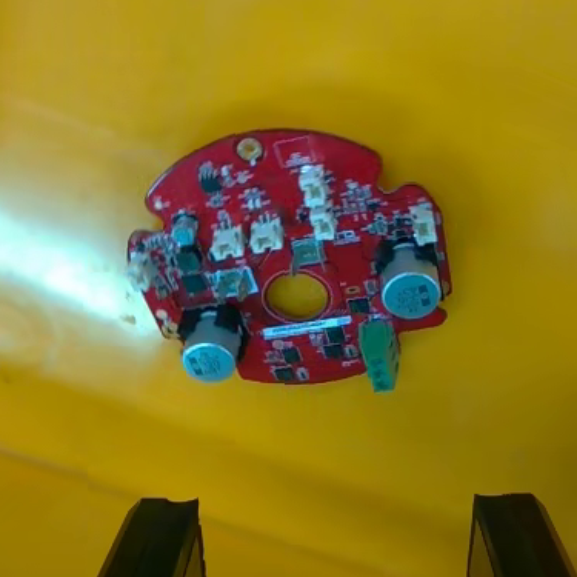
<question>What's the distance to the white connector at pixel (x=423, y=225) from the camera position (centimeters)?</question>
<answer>16.3 centimeters</answer>
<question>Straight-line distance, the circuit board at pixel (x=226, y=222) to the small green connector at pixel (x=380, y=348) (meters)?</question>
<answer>0.059 meters</answer>
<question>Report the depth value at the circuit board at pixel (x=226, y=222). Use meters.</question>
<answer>0.167 meters</answer>
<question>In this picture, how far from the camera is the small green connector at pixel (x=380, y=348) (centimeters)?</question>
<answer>18.1 centimeters</answer>
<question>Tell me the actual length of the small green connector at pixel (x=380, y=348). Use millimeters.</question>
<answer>21 millimeters</answer>
